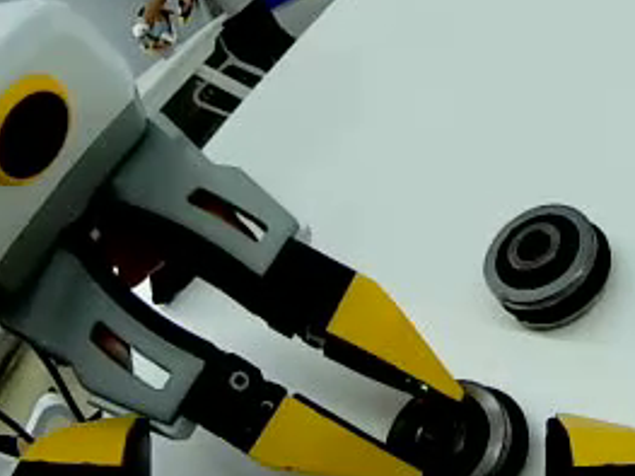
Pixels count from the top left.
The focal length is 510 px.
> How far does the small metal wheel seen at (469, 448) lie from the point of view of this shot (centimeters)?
13.2 centimeters
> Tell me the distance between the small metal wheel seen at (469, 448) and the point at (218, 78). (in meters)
2.067 meters
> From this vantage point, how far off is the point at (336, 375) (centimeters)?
21.7 centimeters
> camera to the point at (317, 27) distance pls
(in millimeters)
667 millimeters
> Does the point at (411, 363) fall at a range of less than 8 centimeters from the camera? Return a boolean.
false
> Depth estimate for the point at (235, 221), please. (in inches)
6.1 inches
